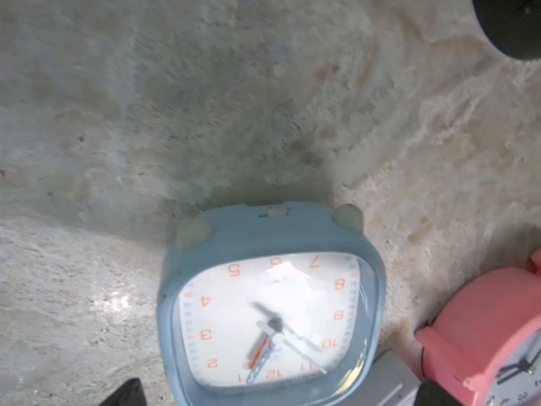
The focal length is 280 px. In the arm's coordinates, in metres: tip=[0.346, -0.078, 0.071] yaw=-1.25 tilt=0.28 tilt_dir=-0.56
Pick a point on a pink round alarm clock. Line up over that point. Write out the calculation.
Pink round alarm clock: at (482, 356)
Going straight down, the gripper lands at: (267, 338)
Gap right in the picture: about 0.126 m
Gap up in the picture: about -0.038 m
Picture right, in the arm's axes = (cos(yaw), sin(yaw)) = (cos(-1.25), sin(-1.25)) = (0.315, -0.949)
Picture up, in the arm's axes = (-sin(yaw), cos(yaw)) = (0.949, 0.315)
Move = gap right * picture right + gap up * picture up = 0.126 * (0.315, -0.949) + (-0.038) * (0.949, 0.315) = (0.004, -0.132) m
Goal = tip + move = (0.346, -0.078) + (0.004, -0.132) = (0.350, -0.210) m
Distance to move = sqrt(0.004^2 + (-0.132)^2) = 0.132 m
Lined up already (within 0.02 m)? 0.132 >= 0.02, so no
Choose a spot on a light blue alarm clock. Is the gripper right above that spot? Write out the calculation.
Light blue alarm clock: at (273, 288)
Going straight down, the gripper lands at: (267, 338)
Gap right in the picture: about 0.003 m
Gap up in the picture: about 0.022 m
Picture right, in the arm's axes = (cos(yaw), sin(yaw)) = (cos(-1.25), sin(-1.25)) = (0.315, -0.949)
Picture up, in the arm's axes = (-sin(yaw), cos(yaw)) = (0.949, 0.315)
Move = gap right * picture right + gap up * picture up = 0.003 * (0.315, -0.949) + 0.022 * (0.949, 0.315) = (0.022, 0.004) m
Goal = tip + move = (0.346, -0.078) + (0.022, 0.004) = (0.368, -0.074) m
Distance to move = sqrt(0.022^2 + 0.004^2) = 0.022 m
Lined up (within 0.02 m)? 0.022 >= 0.02, so no
